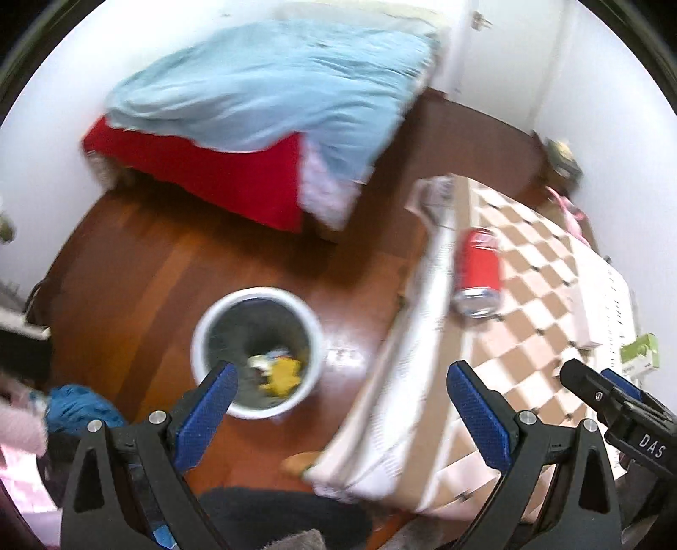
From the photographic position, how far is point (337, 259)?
883 millimetres

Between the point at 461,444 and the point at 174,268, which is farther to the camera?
the point at 174,268

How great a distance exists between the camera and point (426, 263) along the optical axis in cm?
42.8

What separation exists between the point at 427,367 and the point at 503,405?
0.221m

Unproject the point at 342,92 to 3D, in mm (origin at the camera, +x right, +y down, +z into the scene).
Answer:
(1, -407, 431)

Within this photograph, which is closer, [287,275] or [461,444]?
[461,444]

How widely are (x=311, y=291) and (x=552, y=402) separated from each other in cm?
70.9

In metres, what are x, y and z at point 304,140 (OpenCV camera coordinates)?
(-0.087, -0.343, 0.532)

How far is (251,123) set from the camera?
1.600 ft

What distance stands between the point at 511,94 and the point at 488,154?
1042mm

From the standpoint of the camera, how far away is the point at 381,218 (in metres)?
0.983

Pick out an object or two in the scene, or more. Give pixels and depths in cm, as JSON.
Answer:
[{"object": "white bin", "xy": [256, 351], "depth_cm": 64.7}, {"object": "red can", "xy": [480, 273], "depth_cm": 28.2}]

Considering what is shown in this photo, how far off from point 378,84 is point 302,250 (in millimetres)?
593

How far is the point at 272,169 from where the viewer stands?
0.617 metres

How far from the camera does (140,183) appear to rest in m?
1.096

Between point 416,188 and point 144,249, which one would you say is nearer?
point 416,188

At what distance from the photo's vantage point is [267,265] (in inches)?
33.80

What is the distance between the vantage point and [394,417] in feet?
0.850
